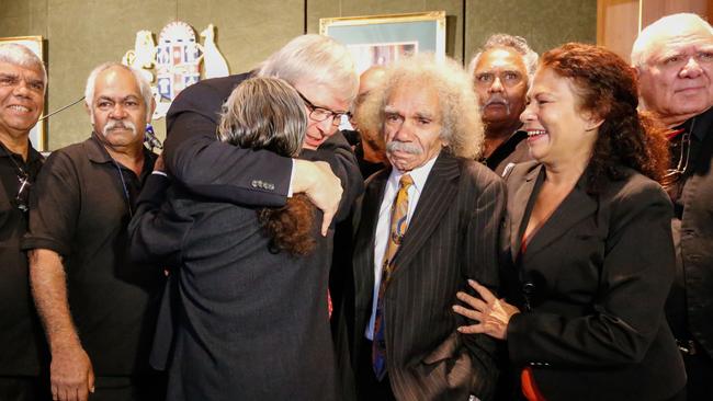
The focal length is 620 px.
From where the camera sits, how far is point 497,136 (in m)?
3.23

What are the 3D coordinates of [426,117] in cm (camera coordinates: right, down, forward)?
(25, -29, 220)

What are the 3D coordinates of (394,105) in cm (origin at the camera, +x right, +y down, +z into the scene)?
(14, -34, 223)

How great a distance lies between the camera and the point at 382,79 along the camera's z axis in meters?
2.39

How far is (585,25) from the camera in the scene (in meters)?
4.74

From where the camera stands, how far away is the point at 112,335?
94.8 inches

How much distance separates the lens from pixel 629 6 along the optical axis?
3.95m

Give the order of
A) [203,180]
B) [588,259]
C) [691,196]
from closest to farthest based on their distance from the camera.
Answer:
[203,180]
[588,259]
[691,196]

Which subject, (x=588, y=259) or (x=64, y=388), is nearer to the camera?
(x=588, y=259)

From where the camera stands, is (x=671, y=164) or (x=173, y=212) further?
(x=671, y=164)

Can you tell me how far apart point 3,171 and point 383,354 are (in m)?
1.72

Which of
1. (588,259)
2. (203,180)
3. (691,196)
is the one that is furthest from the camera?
(691,196)

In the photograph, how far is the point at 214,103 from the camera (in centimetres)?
182

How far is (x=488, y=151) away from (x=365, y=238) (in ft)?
4.15

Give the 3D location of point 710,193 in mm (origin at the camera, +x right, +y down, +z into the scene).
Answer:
(1189, -24, 2098)

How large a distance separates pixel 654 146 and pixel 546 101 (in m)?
0.36

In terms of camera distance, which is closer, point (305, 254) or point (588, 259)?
point (305, 254)

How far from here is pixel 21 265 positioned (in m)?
2.45

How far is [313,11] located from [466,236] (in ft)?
12.8

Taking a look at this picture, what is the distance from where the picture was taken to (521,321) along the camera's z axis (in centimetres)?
189

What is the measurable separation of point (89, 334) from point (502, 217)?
162cm

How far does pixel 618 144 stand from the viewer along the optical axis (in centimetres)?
191

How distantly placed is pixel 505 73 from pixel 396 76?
3.88 ft
